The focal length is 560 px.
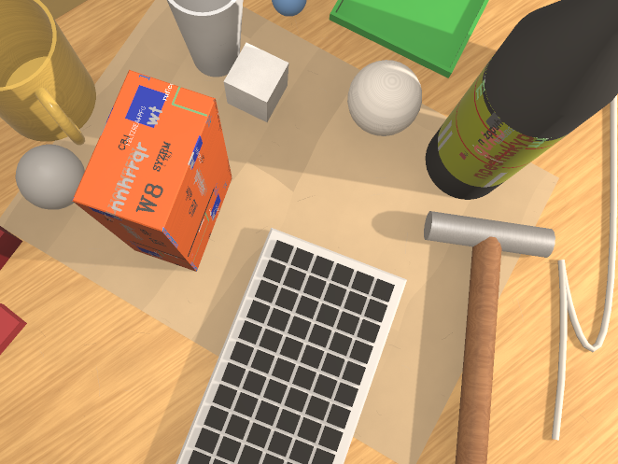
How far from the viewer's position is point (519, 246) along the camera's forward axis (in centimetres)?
50.2

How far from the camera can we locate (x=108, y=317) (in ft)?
1.593

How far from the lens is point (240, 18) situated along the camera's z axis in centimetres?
47.2

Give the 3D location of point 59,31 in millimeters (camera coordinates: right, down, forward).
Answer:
(-199, -160, 442)

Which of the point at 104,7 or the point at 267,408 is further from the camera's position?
the point at 104,7

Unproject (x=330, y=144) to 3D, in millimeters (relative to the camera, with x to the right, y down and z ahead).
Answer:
(21, -83, 536)

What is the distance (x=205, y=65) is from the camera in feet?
1.705

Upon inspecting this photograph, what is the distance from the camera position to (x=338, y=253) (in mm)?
500

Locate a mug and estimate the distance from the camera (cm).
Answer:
[8,54], 50.5 cm

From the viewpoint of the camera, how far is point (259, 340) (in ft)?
1.564

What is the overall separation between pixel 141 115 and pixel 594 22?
26.6cm

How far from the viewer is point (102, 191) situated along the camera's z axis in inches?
13.47

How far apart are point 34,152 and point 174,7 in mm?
167

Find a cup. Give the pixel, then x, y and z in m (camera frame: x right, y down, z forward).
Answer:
(211, 28), at (-0.079, -0.163, 0.450)

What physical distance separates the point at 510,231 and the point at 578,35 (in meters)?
0.216

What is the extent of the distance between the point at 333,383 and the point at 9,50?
41.6cm

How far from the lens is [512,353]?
19.83 inches
